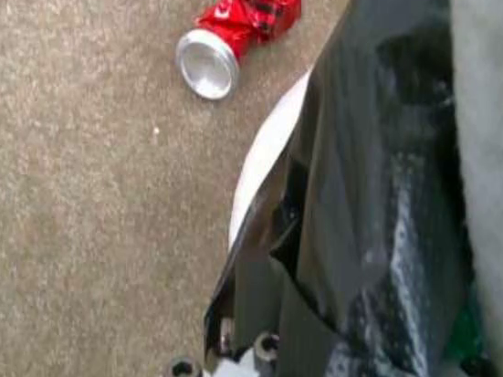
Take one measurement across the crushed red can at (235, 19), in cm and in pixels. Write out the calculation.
Physical size ≈ 5.3 cm
Opposite edges: (217, 2), (262, 45)
Size in pixels = sqrt((262 - 217)^2 + (45 - 2)^2) = 62 px
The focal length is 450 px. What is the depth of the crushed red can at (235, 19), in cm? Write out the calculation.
Depth = focal length * physical size / size in pixels = 450 * 5.3 / 62 = 38.5 cm
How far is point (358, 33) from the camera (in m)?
0.079
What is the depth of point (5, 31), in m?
0.363
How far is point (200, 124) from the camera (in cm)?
39.0
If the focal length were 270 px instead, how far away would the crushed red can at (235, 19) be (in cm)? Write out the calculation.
Depth = focal length * physical size / size in pixels = 270 * 5.3 / 62 = 23.1 cm
